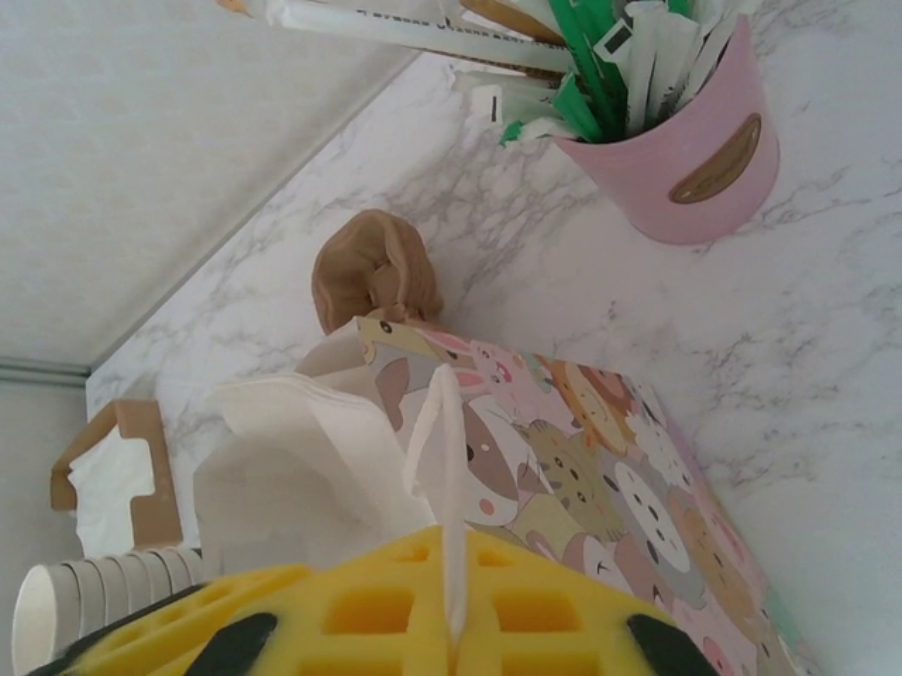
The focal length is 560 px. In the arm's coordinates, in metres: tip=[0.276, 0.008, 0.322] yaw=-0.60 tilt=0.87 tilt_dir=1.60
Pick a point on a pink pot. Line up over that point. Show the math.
Pink pot: pixel (691, 162)
Spot straight below the gripper: (744, 497)
Gap right in the picture: about 0.010 m (measured parallel to the ground, though from here the point appears left of the landing spot)
Gap up in the picture: about 0.168 m
Picture right, in the arm's axes = (cos(yaw), sin(yaw)) = (cos(-0.60), sin(-0.60)) = (0.825, -0.565)
Picture up, in the arm's axes = (-sin(yaw), cos(yaw)) = (0.565, 0.825)
Move = gap right * picture right + gap up * picture up = 0.010 * (0.825, -0.565) + 0.168 * (0.565, 0.825) = (0.103, 0.133) m
New position = tip + move = (0.276, 0.008) + (0.103, 0.133) = (0.379, 0.141) m
Length of the move = sqrt(0.103^2 + 0.133^2) = 0.168 m
Lined up to begin with (within 0.02 m)? 0.168 >= 0.02, so no
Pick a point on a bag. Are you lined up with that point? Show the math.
Bag: pixel (592, 437)
Spot straight below the gripper: (744, 497)
Gap right in the picture: about -0.035 m
Gap up in the picture: about 0.030 m
Picture right, in the arm's axes = (cos(yaw), sin(yaw)) = (cos(-0.60), sin(-0.60)) = (0.825, -0.565)
Picture up, in the arm's axes = (-sin(yaw), cos(yaw)) = (0.565, 0.825)
Move = gap right * picture right + gap up * picture up = -0.035 * (0.825, -0.565) + 0.030 * (0.565, 0.825) = (-0.012, 0.045) m
New position = tip + move = (0.276, 0.008) + (-0.012, 0.045) = (0.264, 0.053) m
Length of the move = sqrt((-0.012)^2 + 0.045^2) = 0.047 m
Lined up (within 0.02 m)? 0.047 >= 0.02, so no
